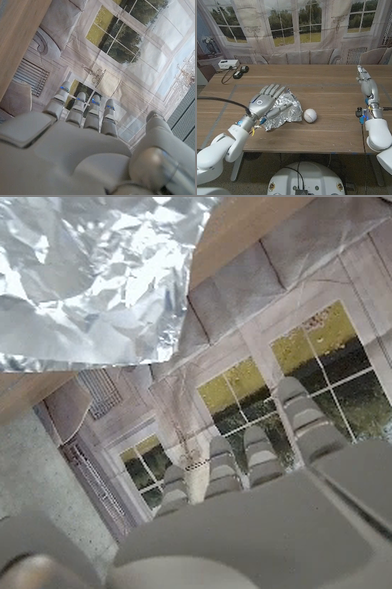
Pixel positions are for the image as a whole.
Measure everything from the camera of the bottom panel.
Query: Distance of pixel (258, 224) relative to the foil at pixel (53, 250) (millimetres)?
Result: 446 mm or so.
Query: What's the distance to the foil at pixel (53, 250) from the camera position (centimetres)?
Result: It's about 20.7 cm away.
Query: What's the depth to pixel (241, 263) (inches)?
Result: Its depth is about 26.5 in.
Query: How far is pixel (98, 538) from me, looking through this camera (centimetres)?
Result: The depth is 111.9 cm.
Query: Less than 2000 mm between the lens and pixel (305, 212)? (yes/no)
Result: Yes.
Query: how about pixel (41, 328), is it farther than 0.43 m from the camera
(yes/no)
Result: No.
